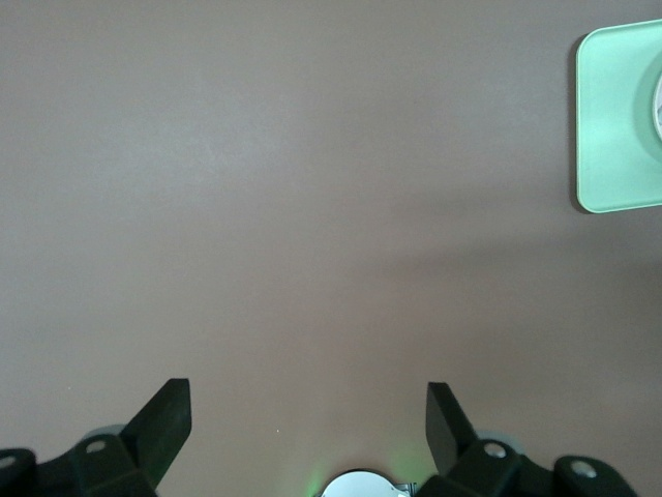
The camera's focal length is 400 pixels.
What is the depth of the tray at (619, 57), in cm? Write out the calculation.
Real span ≈ 26.5 cm
Edges: (619, 26), (619, 209)
Span in pixels = 209 - 26 = 183 px
Depth = focal length × real span / span in pixels = 400 × 26.5 / 183 = 57.9 cm
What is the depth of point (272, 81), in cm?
59.2
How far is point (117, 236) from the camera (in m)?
0.64
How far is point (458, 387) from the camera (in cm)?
68.8
